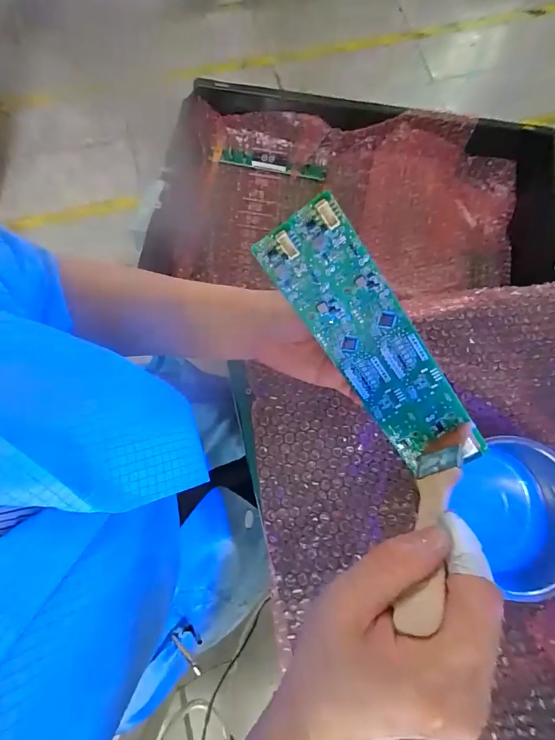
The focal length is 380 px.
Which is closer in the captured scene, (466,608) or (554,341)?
(466,608)

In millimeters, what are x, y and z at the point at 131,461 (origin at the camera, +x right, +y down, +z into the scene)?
(-82, 51, 213)

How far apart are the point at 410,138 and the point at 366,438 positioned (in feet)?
1.726

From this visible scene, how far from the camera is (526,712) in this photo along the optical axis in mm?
328

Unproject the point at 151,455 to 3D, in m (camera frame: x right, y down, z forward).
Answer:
(-0.073, 0.050, 0.221)

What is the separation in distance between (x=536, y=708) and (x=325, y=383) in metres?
0.339

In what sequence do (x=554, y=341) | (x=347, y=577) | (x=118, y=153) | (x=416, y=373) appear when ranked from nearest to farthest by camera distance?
(x=347, y=577)
(x=416, y=373)
(x=554, y=341)
(x=118, y=153)

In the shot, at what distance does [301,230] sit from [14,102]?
194.3cm

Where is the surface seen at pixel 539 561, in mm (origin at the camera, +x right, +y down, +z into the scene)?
(219, 160, 318)

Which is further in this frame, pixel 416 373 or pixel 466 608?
pixel 416 373

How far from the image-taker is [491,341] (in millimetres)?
404

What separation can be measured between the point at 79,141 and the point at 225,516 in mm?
1740

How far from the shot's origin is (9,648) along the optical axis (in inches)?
6.04

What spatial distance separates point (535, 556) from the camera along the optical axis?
0.321 m

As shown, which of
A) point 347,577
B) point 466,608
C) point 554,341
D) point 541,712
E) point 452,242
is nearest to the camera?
point 466,608

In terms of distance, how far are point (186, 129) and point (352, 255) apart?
614mm

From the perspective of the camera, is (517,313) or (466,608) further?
(517,313)

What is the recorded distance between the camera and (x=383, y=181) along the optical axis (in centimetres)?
62.4

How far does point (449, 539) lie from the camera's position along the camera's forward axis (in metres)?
0.168

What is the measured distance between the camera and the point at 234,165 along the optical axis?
661 mm

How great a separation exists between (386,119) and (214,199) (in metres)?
0.308

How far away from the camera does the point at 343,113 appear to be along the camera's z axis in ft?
2.000

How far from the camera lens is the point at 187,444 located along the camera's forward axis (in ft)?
0.792
